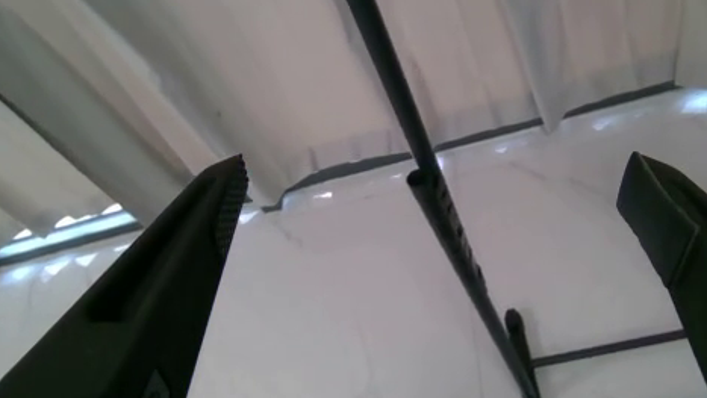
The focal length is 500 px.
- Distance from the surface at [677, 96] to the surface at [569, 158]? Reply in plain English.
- 1.1 ft
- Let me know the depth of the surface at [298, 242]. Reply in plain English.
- The camera is 5.1 ft from the surface at [298, 242].
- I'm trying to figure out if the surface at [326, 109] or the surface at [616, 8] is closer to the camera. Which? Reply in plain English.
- Looks like the surface at [616, 8].
